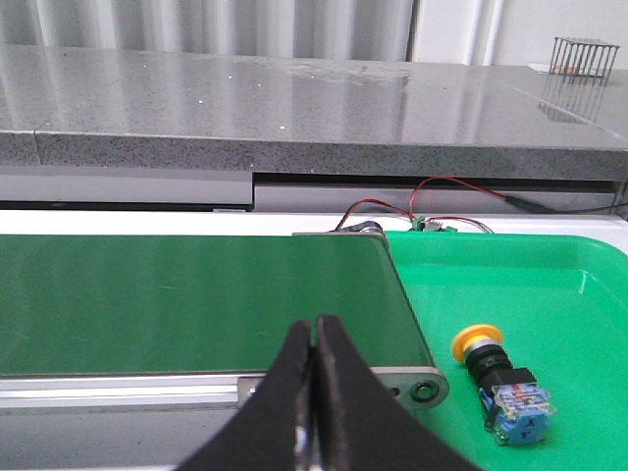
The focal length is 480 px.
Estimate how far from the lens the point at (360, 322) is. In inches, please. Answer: 11.7 inches.
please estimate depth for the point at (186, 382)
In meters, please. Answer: 0.253 meters.
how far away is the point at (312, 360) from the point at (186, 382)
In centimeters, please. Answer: 18.3 centimeters.
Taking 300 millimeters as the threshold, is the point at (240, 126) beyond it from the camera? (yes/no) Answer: Yes.
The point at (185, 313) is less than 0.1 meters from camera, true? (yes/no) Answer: No.
